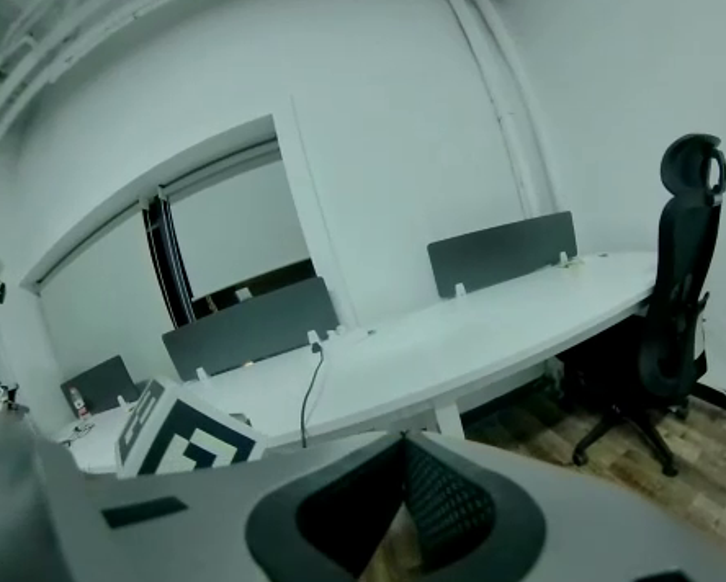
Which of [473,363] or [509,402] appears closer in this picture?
[473,363]

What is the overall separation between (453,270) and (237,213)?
107.9 cm

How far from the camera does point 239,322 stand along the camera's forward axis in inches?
38.77

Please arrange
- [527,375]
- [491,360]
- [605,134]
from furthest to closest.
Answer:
[527,375]
[605,134]
[491,360]

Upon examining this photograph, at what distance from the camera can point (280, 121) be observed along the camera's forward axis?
1.008 meters

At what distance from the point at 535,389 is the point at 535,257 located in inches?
32.15

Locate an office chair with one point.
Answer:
(674,306)

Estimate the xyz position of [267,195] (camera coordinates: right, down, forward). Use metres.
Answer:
(-0.486, -0.478, 1.210)

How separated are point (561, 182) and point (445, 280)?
2.822 ft

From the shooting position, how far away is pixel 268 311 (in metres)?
0.982

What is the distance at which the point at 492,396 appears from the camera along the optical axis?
117.9 centimetres

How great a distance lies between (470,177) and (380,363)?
3.214 feet

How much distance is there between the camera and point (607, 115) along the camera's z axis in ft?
2.198

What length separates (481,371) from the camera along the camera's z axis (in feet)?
1.387

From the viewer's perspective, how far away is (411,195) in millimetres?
1063

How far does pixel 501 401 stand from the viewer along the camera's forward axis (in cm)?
118.0

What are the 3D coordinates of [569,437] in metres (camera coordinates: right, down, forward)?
(0.940, 0.681, 0.787)

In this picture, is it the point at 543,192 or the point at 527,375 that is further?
the point at 527,375
